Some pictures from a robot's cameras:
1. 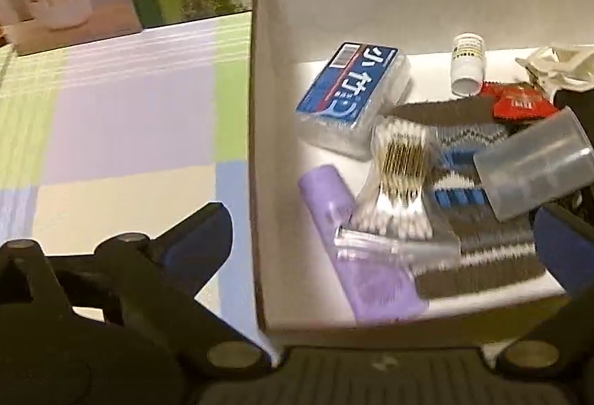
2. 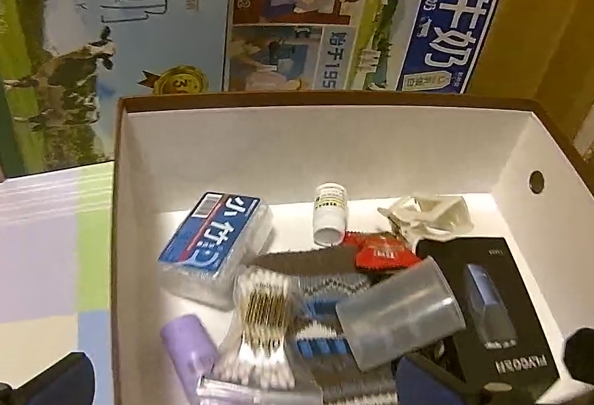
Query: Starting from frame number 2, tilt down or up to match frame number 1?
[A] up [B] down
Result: [B]
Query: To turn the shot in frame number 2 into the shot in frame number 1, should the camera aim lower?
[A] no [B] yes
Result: [B]
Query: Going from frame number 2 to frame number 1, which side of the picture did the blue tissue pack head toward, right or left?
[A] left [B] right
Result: [B]
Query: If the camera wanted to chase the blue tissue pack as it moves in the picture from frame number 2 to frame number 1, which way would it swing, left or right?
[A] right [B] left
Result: [A]
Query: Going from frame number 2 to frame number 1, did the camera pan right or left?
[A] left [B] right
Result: [A]
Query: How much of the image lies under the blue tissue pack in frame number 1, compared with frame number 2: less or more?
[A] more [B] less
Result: [A]
